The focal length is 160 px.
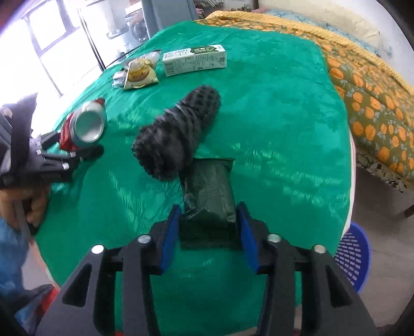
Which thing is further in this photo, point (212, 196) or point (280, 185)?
point (280, 185)

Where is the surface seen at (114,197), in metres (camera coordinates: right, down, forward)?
(-0.096, 0.027, 0.142)

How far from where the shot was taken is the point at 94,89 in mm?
322

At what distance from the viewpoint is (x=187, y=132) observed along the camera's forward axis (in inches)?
4.63

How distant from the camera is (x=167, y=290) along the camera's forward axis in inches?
3.77

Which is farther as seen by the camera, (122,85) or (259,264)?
(122,85)

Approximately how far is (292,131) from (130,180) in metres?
0.185

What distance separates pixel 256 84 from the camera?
220 mm

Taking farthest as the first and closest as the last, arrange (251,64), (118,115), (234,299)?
(251,64) → (118,115) → (234,299)

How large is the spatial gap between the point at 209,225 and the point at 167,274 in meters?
0.055

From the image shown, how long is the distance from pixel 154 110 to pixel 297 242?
0.232 m

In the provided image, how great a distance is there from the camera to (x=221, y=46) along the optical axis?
24.1 cm

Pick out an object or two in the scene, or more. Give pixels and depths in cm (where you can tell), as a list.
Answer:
- orange-patterned quilt (375, 90)
- blue slotted basket (351, 255)
- black trash-bag roll (178, 137): 11.4 cm
- can (85, 126): 16.7 cm

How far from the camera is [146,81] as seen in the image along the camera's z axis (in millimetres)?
248

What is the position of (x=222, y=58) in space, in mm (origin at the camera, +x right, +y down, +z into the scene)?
(28, -211, 242)

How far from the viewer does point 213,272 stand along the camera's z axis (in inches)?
4.00

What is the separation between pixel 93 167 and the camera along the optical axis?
0.167 metres

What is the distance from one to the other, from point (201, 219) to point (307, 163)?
115mm
